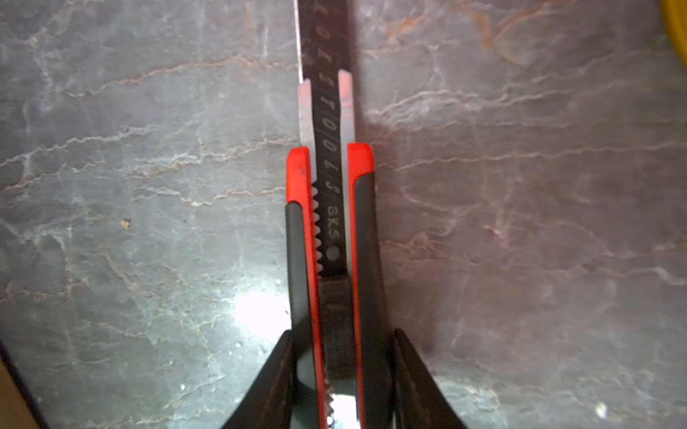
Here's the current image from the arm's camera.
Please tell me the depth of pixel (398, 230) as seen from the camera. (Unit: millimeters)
Somewhere near 92 mm.
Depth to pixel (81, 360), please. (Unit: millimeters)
Its depth is about 114 mm.
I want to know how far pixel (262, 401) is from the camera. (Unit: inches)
Estimated at 2.3 in.
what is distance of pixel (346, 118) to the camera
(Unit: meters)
0.083 m, roughly.
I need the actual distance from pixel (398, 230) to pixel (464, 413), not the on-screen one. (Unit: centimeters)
7.8 cm
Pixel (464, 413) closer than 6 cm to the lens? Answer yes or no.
no
